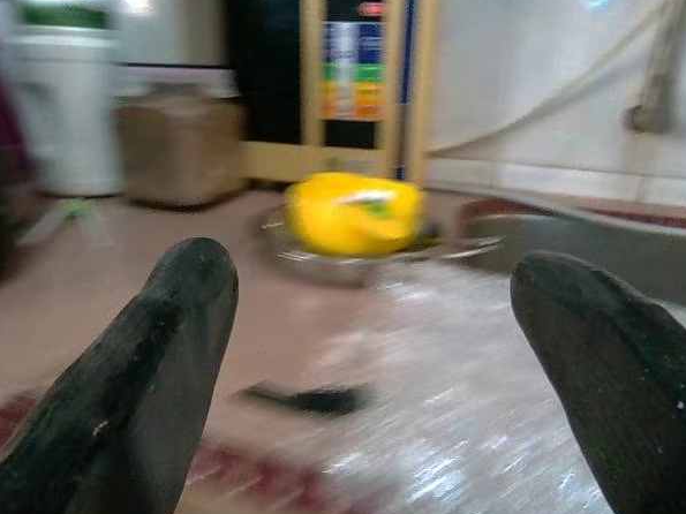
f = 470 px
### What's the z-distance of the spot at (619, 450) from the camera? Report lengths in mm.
69

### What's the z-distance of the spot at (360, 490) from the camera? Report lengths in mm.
179

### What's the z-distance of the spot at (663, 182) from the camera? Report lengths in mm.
601

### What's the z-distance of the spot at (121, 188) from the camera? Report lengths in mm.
537

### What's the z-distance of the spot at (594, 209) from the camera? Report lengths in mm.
583

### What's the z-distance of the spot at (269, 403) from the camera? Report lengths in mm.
227

